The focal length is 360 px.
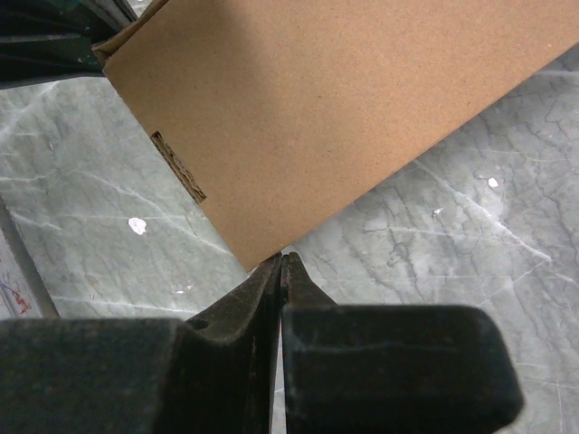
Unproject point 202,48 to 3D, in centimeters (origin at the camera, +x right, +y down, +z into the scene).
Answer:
(-3.2, -5.6, 11.9)

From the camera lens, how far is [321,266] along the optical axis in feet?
0.60

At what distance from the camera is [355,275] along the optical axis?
0.595 ft

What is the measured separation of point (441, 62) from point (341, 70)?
1.22 inches

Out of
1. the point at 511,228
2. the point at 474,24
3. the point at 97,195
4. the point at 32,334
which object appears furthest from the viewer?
the point at 97,195

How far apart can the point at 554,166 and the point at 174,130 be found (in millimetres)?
163

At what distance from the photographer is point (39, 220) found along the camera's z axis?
0.20m

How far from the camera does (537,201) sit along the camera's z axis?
16.3 centimetres

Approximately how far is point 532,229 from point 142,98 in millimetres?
177

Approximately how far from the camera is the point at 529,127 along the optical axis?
6.19 inches

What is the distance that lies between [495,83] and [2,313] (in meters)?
0.28

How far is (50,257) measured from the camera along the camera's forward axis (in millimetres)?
205

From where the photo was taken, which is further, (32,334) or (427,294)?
(427,294)

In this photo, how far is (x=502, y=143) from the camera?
0.16 meters

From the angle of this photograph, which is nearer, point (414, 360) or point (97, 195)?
point (414, 360)

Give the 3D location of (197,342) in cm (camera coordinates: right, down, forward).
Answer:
(-1.1, 1.5, 4.1)

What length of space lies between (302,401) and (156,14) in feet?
0.43

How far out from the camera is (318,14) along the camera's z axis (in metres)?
0.11

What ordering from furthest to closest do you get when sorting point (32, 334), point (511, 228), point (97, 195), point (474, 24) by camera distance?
point (97, 195) > point (511, 228) > point (474, 24) > point (32, 334)

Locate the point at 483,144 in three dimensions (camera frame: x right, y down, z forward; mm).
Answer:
(85, -32, 161)

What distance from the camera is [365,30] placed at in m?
0.11

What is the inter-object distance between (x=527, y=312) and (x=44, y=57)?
23.4cm

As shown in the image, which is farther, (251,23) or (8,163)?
(8,163)
